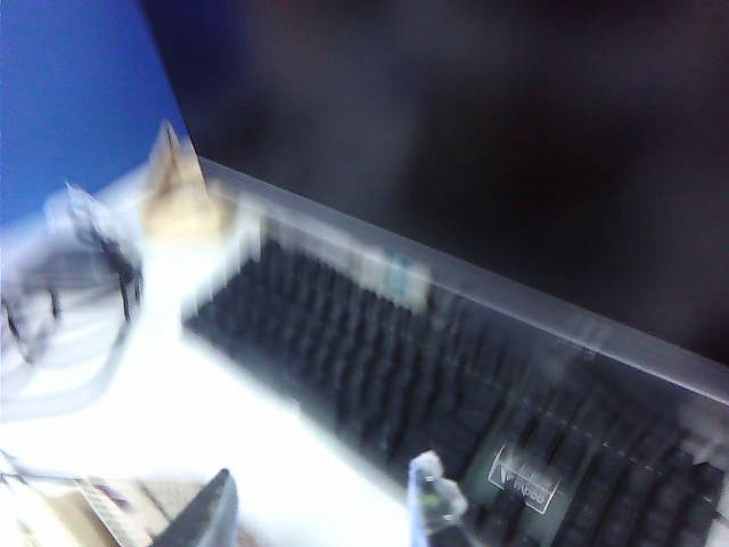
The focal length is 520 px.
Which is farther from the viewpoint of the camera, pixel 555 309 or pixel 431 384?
pixel 431 384

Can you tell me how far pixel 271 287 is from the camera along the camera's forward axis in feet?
1.562

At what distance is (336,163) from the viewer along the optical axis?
32.0cm

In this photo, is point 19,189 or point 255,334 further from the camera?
point 19,189

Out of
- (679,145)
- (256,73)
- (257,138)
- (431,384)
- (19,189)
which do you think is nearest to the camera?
(679,145)

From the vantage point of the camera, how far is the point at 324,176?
1.100 feet

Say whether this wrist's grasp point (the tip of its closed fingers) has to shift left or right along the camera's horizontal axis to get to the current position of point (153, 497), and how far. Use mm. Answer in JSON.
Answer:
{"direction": "left", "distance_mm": 106}

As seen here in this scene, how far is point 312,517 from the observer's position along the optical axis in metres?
0.380

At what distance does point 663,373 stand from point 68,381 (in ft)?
1.546

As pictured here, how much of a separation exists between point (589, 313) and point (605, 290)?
0.022 m

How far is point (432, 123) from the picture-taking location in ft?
0.853

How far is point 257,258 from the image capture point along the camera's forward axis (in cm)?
50.2

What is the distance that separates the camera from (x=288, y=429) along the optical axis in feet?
1.398

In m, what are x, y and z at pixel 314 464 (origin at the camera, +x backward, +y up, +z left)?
(-0.406, -0.150, 0.044)

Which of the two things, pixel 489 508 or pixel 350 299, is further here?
pixel 350 299

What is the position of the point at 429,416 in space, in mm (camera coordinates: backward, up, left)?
(-382, -106, -43)

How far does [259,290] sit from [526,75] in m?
0.324

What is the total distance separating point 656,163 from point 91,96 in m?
0.540

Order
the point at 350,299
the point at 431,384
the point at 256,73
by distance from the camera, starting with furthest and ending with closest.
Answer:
the point at 350,299 → the point at 431,384 → the point at 256,73

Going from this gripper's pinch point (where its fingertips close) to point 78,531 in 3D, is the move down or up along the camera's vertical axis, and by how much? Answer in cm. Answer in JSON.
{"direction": "down", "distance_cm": 8.4}

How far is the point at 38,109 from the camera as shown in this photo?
509 millimetres

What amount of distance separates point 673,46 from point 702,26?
11 mm

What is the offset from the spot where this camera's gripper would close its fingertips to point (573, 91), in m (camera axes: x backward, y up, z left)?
(-0.117, 0.111, -0.091)

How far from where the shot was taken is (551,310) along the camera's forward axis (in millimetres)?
306

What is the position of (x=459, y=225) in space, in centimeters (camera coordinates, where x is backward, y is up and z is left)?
(-30.0, 2.7, -5.1)

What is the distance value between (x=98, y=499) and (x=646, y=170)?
29.5 centimetres

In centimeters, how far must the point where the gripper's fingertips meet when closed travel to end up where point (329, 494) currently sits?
32.3
